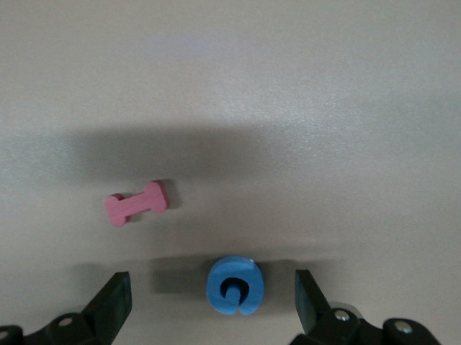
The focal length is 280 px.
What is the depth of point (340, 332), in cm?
9.5
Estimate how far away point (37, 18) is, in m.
0.143
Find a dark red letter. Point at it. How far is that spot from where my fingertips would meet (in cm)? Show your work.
Where the fingertips would meet: pixel (213, 274), depth: about 16.4 cm
Dark red letter: pixel (136, 203), depth: about 14.6 cm
Forward = object depth - fingertip depth = 14.6 - 16.4 = -1.8 cm
Right of the fingertips: about -4.0 cm
Down from the fingertips: about -4.4 cm
Straight-line distance = sqrt(forward^2 + right^2 + down^2) = sqrt((-1.8)^2 + (-4.0)^2 + (-4.4)^2) = 6.2 cm
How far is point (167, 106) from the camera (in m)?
0.147
